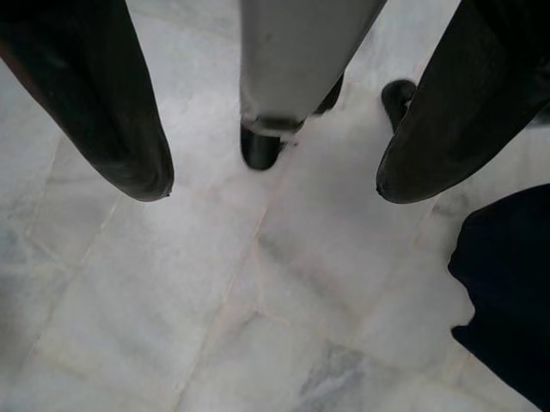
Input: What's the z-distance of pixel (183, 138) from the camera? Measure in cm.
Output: 59.7 cm.
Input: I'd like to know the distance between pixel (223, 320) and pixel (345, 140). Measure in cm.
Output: 38.8 cm.
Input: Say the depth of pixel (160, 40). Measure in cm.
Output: 58.1 cm.
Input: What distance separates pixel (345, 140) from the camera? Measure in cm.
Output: 60.7 cm.
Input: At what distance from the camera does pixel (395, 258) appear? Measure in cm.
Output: 63.5 cm.
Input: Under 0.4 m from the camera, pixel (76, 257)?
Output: Nope.
